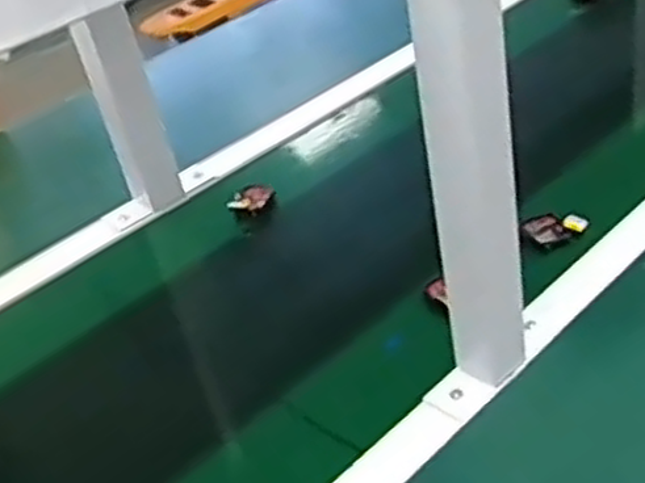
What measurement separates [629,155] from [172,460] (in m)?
1.00

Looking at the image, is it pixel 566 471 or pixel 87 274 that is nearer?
pixel 566 471

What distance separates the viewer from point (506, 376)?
2.220 feet

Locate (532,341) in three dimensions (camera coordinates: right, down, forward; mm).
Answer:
(162, 78, 699)

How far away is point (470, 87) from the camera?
0.55 metres

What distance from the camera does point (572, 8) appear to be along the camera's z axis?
3.923 ft

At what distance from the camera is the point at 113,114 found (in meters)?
0.90

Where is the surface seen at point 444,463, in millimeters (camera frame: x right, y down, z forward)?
(78, 143, 585)

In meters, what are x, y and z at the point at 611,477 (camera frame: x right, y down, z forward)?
(0.186, 0.152, 0.575)

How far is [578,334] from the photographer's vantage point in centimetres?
69.8

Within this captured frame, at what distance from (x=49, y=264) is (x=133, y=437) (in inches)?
7.03

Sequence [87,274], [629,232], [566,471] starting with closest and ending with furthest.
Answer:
[566,471]
[629,232]
[87,274]

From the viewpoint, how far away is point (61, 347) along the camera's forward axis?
86.2cm

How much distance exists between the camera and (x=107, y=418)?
867mm

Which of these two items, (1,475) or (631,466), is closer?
(631,466)

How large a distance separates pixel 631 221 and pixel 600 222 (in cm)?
84.7

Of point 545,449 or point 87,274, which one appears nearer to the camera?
point 545,449

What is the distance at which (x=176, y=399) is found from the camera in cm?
89.0

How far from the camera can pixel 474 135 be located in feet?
1.85

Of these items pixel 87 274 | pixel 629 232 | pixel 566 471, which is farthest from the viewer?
pixel 87 274

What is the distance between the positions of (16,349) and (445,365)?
384mm

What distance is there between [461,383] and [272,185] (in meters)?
0.35

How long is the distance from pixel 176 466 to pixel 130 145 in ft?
1.01
